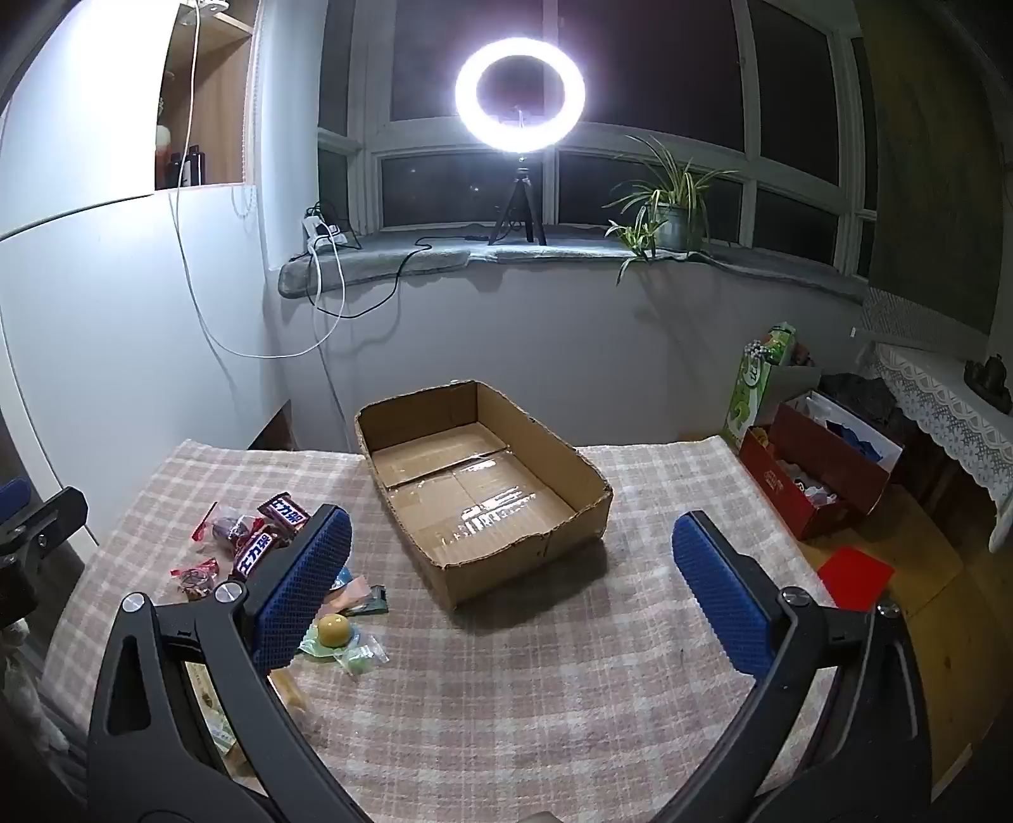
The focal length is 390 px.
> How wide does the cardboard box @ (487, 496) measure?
Around 181 millimetres
